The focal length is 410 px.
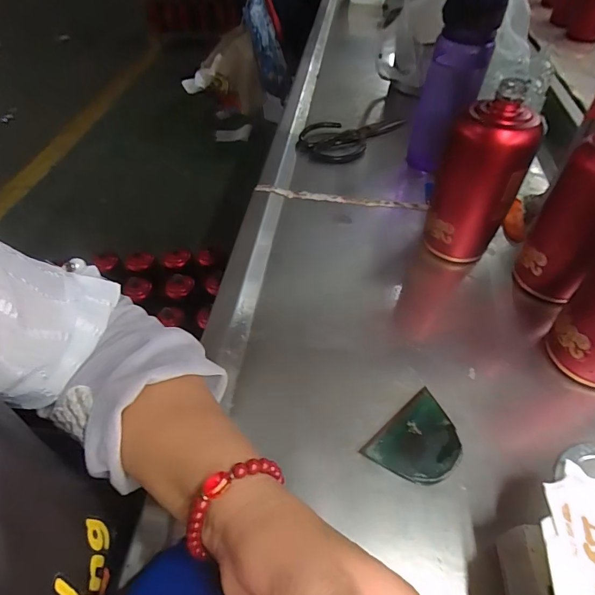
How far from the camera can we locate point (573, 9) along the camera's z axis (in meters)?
0.890

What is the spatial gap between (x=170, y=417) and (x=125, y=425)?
1.39 inches

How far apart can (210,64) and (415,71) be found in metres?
0.817

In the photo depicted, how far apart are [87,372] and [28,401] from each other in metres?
0.041

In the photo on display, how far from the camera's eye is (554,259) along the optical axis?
412 millimetres

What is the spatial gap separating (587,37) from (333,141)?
730 millimetres

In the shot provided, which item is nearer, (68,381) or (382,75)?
(68,381)

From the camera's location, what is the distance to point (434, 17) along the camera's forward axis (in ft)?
2.277

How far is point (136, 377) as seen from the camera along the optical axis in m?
0.252

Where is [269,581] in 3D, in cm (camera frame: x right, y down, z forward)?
(-1.2, 11.7, 16.7)

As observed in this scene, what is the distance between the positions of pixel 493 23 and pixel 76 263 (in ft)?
1.758

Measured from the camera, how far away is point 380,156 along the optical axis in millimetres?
648

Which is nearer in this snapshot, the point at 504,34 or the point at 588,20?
the point at 504,34

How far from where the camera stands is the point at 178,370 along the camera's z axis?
27.3 cm

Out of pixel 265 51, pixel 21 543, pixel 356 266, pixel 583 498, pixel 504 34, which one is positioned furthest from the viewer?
pixel 265 51

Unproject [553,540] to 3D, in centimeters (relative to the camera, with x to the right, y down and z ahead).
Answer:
(14.0, 13.3, 22.3)

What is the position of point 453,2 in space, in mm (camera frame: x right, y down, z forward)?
(179, -337, 465)

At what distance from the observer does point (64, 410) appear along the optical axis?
0.920 ft

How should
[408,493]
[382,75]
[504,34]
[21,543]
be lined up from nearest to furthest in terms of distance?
[21,543], [408,493], [504,34], [382,75]

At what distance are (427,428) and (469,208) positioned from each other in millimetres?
238

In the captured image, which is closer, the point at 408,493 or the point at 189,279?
the point at 408,493

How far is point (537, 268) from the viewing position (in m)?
0.429

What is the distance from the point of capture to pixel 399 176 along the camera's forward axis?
1.989 ft
